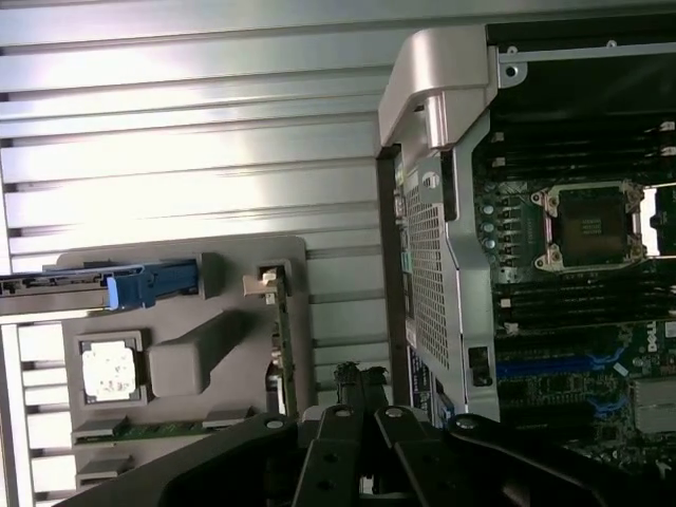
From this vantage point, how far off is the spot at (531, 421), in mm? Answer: Approximately 358 millimeters.
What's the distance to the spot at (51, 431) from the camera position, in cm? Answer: 37.1 centimeters or so.
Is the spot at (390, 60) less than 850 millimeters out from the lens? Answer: Yep.
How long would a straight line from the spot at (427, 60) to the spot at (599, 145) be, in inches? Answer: 9.2 inches
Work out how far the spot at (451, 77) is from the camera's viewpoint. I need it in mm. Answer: The camera is 201 millimeters from the spot at (451, 77).
